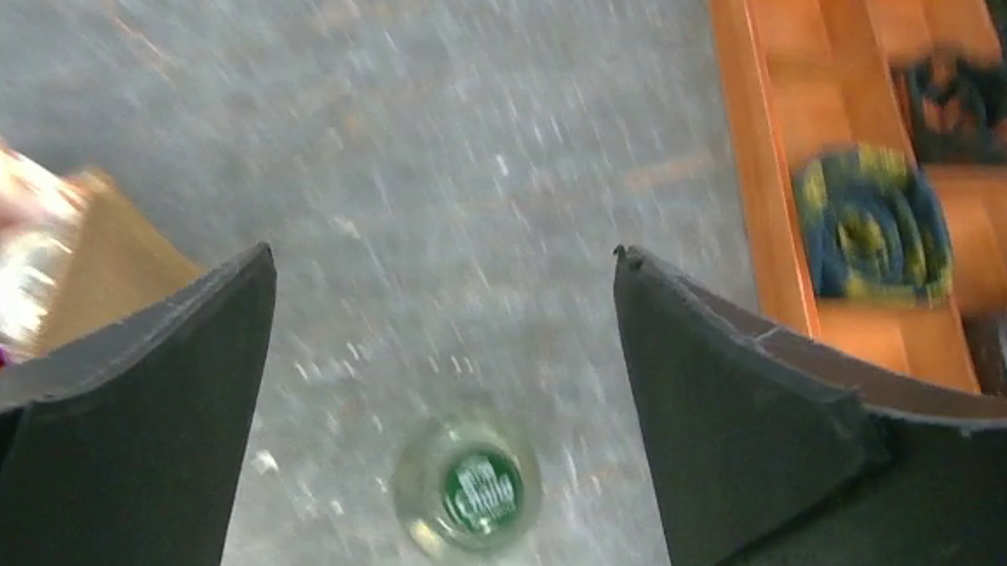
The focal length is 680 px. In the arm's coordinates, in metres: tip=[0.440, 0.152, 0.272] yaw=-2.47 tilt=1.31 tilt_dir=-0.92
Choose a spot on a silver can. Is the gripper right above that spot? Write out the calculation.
Silver can: pixel (20, 263)
Going straight down, the gripper lands at: (416, 409)
Offset right in the picture ≈ -0.173 m
Offset up in the picture ≈ 0.046 m
Picture right, in the arm's axes = (cos(yaw), sin(yaw)) = (cos(-2.47), sin(-2.47)) = (-0.783, -0.622)
Picture up, in the arm's axes = (-sin(yaw), cos(yaw)) = (0.622, -0.783)
Move = offset right × picture right + offset up × picture up = -0.173 × (-0.783, -0.622) + 0.046 × (0.622, -0.783) = (0.164, 0.072) m
New position = tip + move = (0.440, 0.152) + (0.164, 0.072) = (0.604, 0.224) m
Distance to move = √(0.164² + 0.072²) = 0.179 m
Lined up (within 0.02 m)? 0.179 ≥ 0.02, so no
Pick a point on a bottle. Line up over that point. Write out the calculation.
Bottle: pixel (469, 472)
Going straight down, the gripper lands at: (416, 409)
Offset right in the picture ≈ 0.019 m
Offset up in the picture ≈ -0.038 m
Picture right, in the arm's axes = (cos(yaw), sin(yaw)) = (cos(-2.47), sin(-2.47)) = (-0.783, -0.622)
Picture up, in the arm's axes = (-sin(yaw), cos(yaw)) = (0.622, -0.783)
Move = offset right × picture right + offset up × picture up = 0.019 × (-0.783, -0.622) + (-0.038) × (0.622, -0.783) = (-0.039, 0.018) m
New position = tip + move = (0.440, 0.152) + (-0.039, 0.018) = (0.401, 0.170) m
Distance to move = √((-0.039)² + 0.018²) = 0.043 m
Lined up to begin with (within 0.02 m)? 0.043 ≥ 0.02, so no
